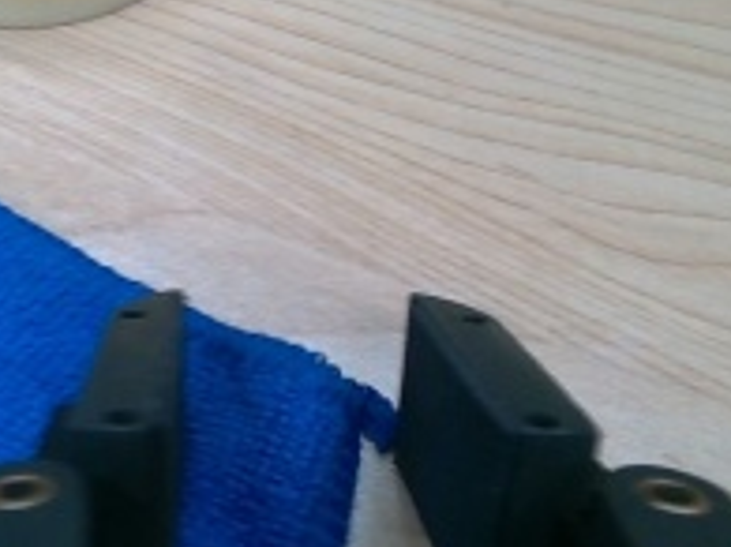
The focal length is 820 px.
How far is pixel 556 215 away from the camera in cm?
13.8

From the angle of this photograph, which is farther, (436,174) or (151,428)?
(436,174)

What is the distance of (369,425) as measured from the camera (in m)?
0.09

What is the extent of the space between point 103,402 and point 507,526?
0.04 meters

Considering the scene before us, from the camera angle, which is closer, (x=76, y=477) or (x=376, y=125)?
(x=76, y=477)

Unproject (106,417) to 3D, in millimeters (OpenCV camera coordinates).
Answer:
(-23, 13, 69)

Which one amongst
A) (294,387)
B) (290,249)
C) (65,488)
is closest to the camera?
(65,488)

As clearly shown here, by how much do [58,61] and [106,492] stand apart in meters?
0.10

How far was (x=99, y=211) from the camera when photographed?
12.6cm

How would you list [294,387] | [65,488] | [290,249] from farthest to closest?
[290,249] > [294,387] > [65,488]

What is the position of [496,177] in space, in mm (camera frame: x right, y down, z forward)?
(21, -15, 141)

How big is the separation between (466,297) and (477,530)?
0.177ft

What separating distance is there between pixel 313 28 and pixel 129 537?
11.3 centimetres

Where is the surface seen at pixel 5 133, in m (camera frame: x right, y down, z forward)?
(-0.061, -0.024, 0.133)

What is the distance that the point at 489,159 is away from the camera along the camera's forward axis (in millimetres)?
143

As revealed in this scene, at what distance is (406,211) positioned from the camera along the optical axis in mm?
134

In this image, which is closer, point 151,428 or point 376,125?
point 151,428

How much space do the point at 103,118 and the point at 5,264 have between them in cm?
4.2

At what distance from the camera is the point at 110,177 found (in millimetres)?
131

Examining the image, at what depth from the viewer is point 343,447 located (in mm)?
90

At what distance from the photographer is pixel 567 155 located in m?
0.15

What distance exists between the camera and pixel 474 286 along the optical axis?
0.419 ft

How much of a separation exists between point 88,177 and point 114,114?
15mm
